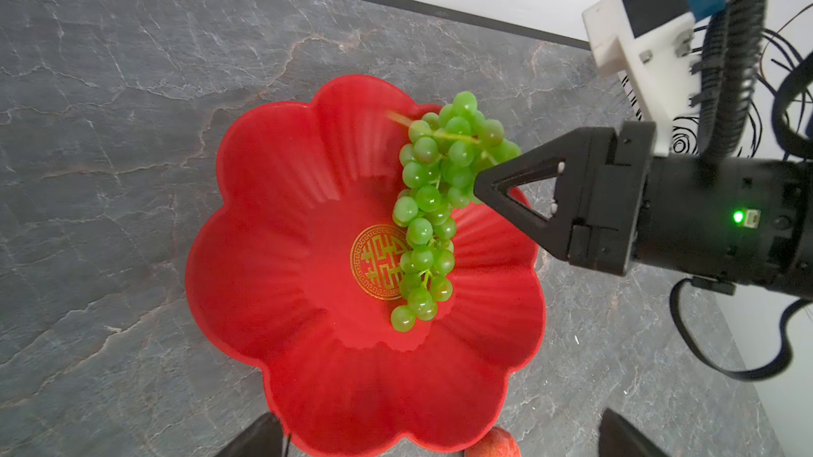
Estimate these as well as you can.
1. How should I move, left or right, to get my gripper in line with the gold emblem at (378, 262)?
left
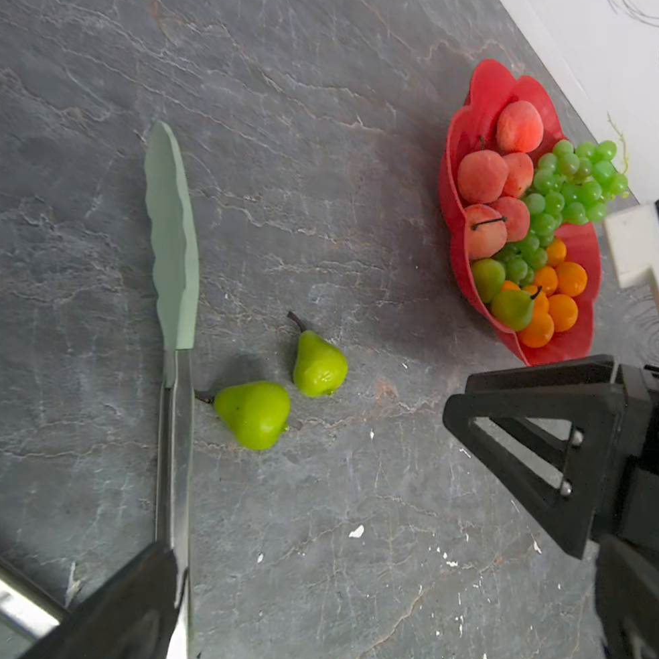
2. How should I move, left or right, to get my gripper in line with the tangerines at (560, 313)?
right
